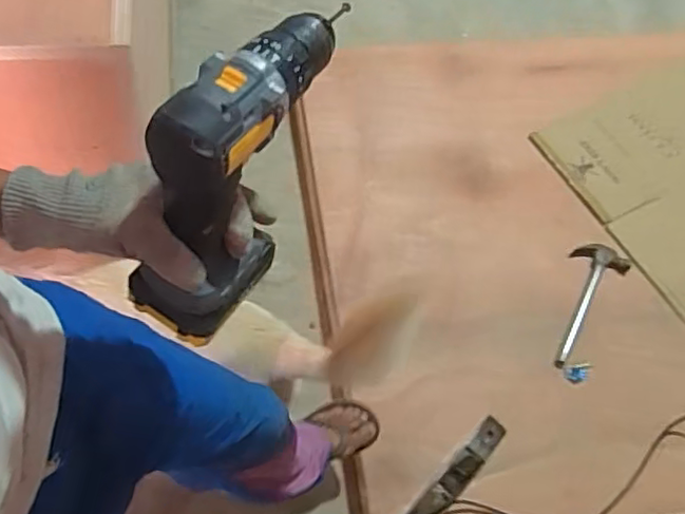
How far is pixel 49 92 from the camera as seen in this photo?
704 millimetres

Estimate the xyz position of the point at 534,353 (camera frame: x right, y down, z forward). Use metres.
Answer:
(0.393, 0.198, 1.405)

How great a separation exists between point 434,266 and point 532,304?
21.9 centimetres

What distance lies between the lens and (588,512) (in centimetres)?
128.8

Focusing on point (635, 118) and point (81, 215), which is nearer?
point (81, 215)

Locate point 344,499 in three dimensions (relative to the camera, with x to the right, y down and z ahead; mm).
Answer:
(0, 464, 1260)

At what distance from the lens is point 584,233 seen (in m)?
1.544

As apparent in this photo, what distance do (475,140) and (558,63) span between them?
325mm

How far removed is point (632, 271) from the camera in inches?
60.57

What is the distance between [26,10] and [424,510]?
1045mm

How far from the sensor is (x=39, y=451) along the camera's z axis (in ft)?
1.661

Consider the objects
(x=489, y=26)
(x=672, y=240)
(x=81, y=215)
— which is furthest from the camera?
(x=489, y=26)

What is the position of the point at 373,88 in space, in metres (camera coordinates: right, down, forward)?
(0.074, -0.432, 1.658)

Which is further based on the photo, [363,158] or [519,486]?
[363,158]

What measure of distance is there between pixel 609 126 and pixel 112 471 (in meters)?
1.462

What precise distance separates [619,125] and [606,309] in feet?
1.597

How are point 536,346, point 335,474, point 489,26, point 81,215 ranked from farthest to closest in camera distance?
point 489,26, point 536,346, point 335,474, point 81,215

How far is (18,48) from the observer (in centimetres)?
63.3

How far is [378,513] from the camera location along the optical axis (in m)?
1.219

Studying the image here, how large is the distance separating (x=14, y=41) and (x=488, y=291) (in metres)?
1.084

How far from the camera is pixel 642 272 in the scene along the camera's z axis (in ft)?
5.070

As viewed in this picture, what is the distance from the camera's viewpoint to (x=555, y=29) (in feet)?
6.613
